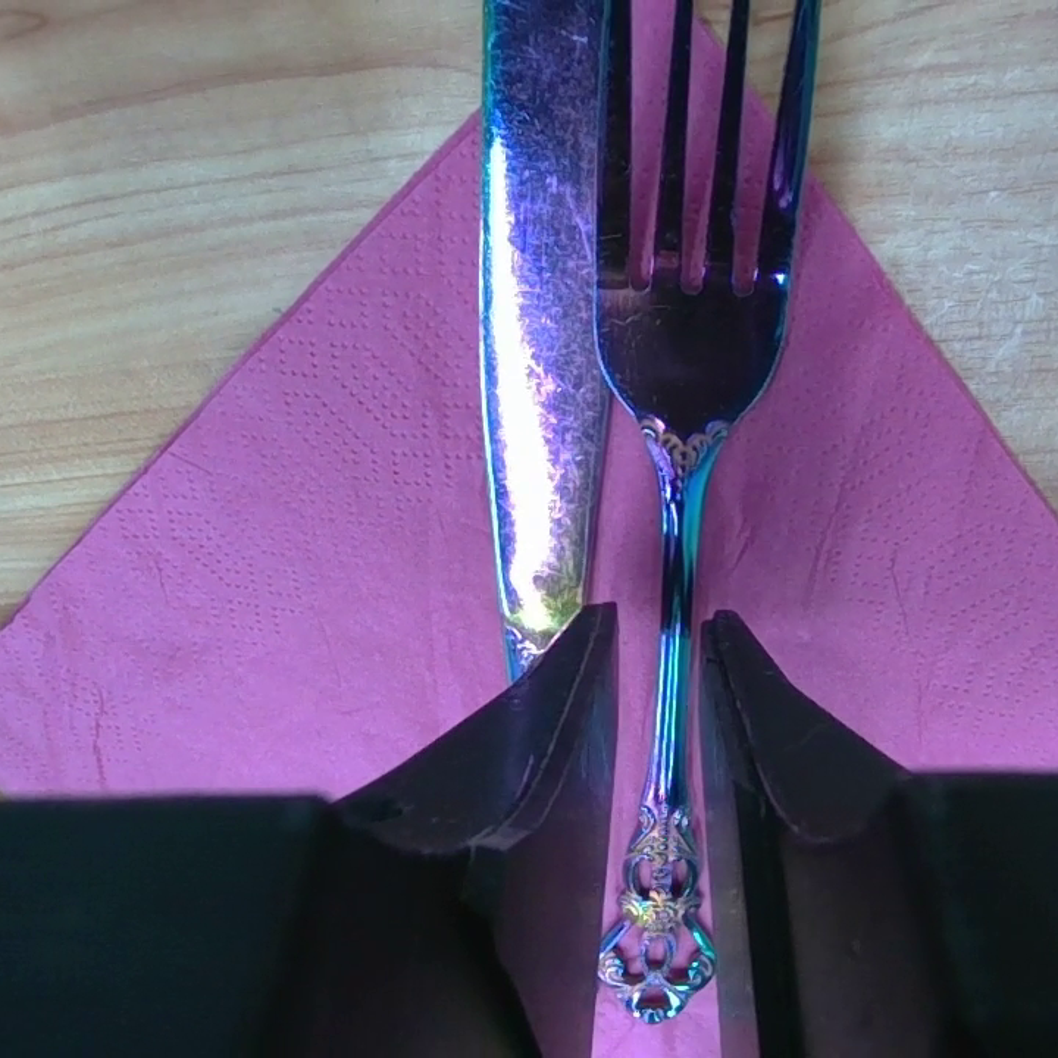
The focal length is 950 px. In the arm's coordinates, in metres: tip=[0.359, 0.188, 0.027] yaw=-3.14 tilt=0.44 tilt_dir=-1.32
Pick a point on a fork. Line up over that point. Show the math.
Fork: at (691, 332)
Spot straight below the gripper: (660, 610)
Error right in the image ≈ 0.005 m
Error up in the image ≈ 0.048 m
Image right, in the arm's axes = (cos(yaw), sin(yaw)) = (cos(-3.14), sin(-3.14)) = (-1.000, -0.002)
Image up, in the arm's axes = (-sin(yaw), cos(yaw)) = (0.002, -1.000)
Move = error right × image right + error up × image up = 0.005 × (-1.000, -0.002) + 0.048 × (0.002, -1.000) = (-0.005, -0.048) m
New position = tip + move = (0.359, 0.188) + (-0.005, -0.048) = (0.354, 0.140) m
Length of the move = √((-0.005)² + (-0.048)²) = 0.048 m
Lined up before moving (within 0.02 m)? 0.048 ≥ 0.02, so no
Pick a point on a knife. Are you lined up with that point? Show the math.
Knife: at (537, 332)
Spot straight below the gripper: (660, 610)
Error right in the image ≈ -0.018 m
Error up in the image ≈ 0.046 m
Image right, in the arm's axes = (cos(yaw), sin(yaw)) = (cos(-3.14), sin(-3.14)) = (-1.000, -0.002)
Image up, in the arm's axes = (-sin(yaw), cos(yaw)) = (0.002, -1.000)
Move = error right × image right + error up × image up = -0.018 × (-1.000, -0.002) + 0.046 × (0.002, -1.000) = (0.018, -0.046) m
New position = tip + move = (0.359, 0.188) + (0.018, -0.046) = (0.377, 0.142) m
Length of the move = √(0.018² + (-0.046)²) = 0.049 m
Lined up (within 0.02 m)? 0.049 ≥ 0.02, so no
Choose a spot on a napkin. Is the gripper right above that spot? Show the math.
Napkin: at (281, 573)
Spot straight below the gripper: (660, 610)
Error right in the image ≈ -0.068 m
Error up in the image ≈ 0.001 m
Image right, in the arm's axes = (cos(yaw), sin(yaw)) = (cos(-3.14), sin(-3.14)) = (-1.000, -0.002)
Image up, in the arm's axes = (-sin(yaw), cos(yaw)) = (0.002, -1.000)
Move = error right × image right + error up × image up = -0.068 × (-1.000, -0.002) + 0.001 × (0.002, -1.000) = (0.068, -0.001) m
New position = tip + move = (0.359, 0.188) + (0.068, -0.001) = (0.427, 0.187) m
Length of the move = √(0.068² + (-0.001)²) = 0.068 m
Lined up (within 0.02 m)? 0.068 ≥ 0.02, so no
